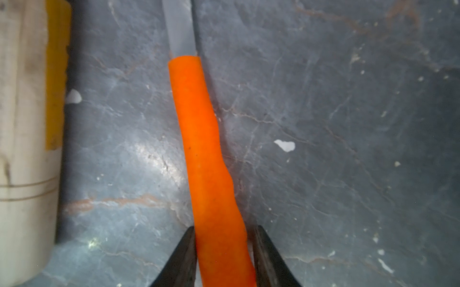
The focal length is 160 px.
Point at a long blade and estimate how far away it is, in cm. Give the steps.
Pixel: (186, 45)
Endpoints: (166, 29), (192, 26)
Size in the image = √((192 - 166)² + (29 - 26)²) = 26 px
Real size ≈ 1.3 cm
Distance from the camera = focal length × real size / size in the image = 160 × 1.3 / 26 = 8.0 cm
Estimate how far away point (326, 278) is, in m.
0.102
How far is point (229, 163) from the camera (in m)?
0.090
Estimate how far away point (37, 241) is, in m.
0.086
